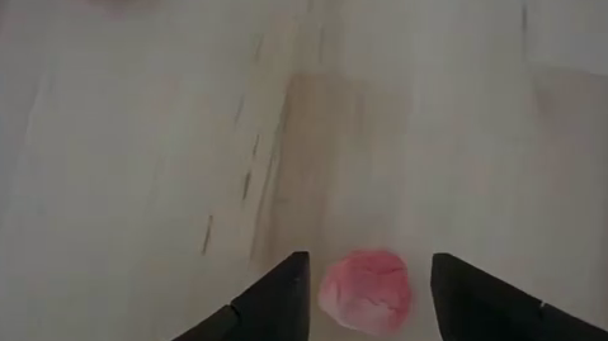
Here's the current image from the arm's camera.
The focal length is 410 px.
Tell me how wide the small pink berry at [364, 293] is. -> 0.032 m.
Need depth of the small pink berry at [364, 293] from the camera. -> 0.131 m.
